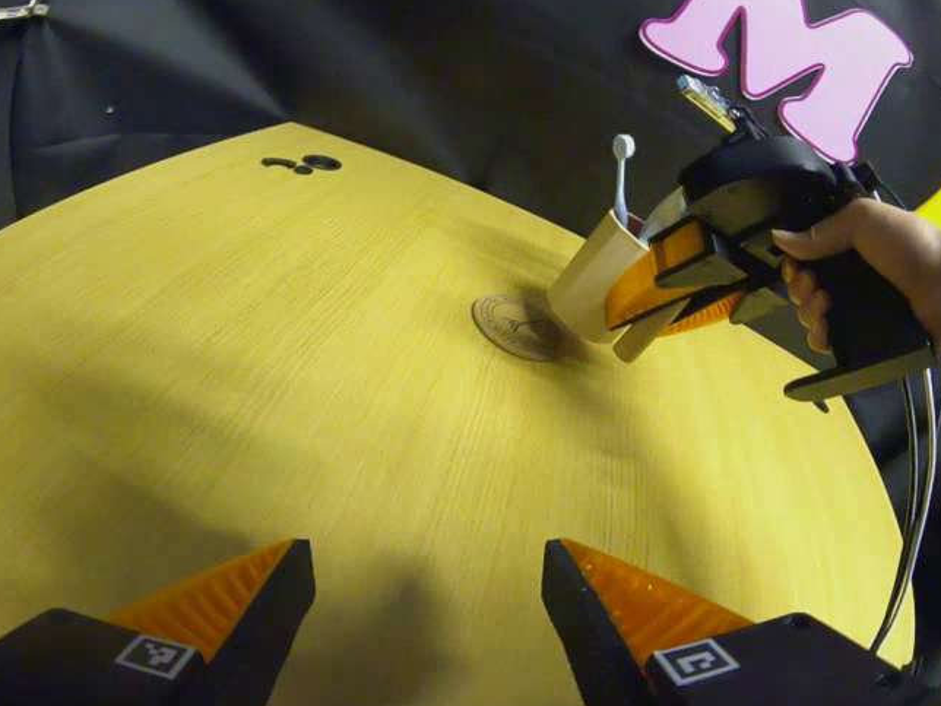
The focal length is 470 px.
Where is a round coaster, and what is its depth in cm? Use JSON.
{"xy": [517, 328], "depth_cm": 41.8}
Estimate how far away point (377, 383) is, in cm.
30.9
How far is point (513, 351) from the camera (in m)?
0.389
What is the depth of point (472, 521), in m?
0.250
